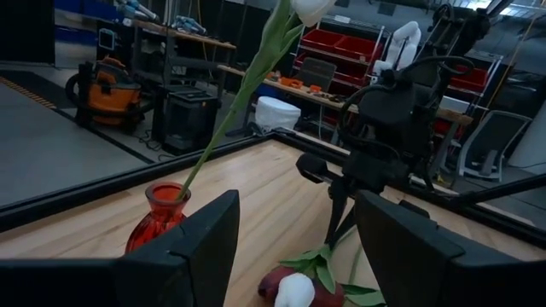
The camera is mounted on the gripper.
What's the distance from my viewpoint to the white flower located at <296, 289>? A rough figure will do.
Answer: 273 millimeters.
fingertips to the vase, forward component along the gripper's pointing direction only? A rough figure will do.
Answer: 105 millimeters.
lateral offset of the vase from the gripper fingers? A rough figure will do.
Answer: 102 millimeters left.
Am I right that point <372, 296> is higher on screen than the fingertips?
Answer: No.
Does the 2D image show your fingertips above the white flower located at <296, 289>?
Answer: Yes.
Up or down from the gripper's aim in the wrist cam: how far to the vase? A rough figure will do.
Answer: 73 millimeters down.
